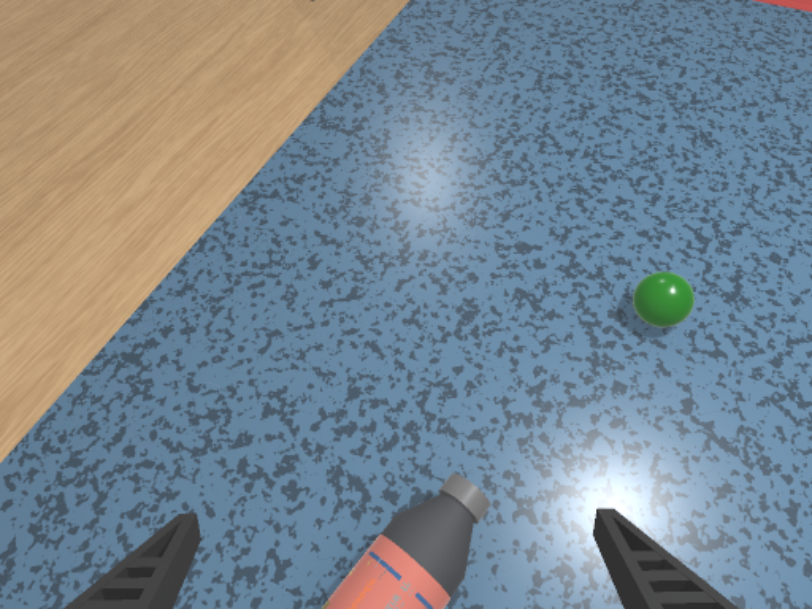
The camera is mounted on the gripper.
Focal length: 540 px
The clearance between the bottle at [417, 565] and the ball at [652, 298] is 190 mm.
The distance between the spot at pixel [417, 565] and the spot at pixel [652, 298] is 253 mm.
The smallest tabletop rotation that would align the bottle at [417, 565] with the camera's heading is 41 deg.
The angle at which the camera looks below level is 57 deg.
